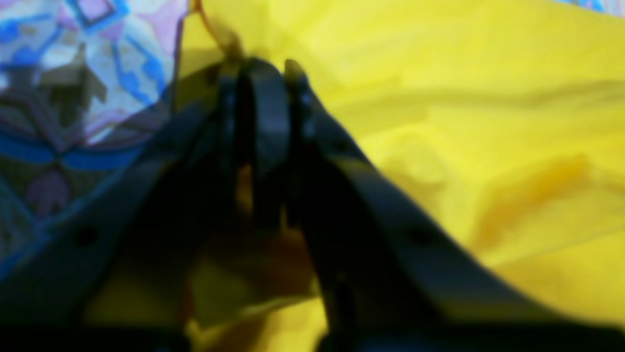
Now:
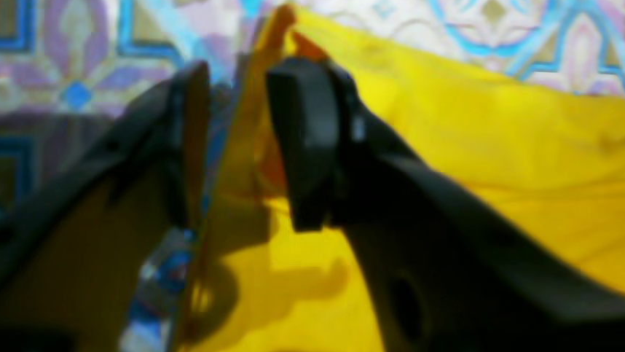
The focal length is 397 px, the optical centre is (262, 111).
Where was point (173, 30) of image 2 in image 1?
hidden
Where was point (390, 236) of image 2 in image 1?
on the gripper
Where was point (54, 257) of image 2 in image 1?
on the gripper
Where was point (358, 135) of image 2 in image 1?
on the gripper
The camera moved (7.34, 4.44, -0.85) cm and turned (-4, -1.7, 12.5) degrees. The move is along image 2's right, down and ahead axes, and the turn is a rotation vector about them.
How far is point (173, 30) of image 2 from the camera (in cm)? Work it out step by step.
In image 1: hidden, so can't triangulate
Depth ≈ 14.6 cm
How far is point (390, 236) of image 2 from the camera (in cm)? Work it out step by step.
In image 1: it moves with the camera, so can't triangulate
Depth ≈ 8.1 cm
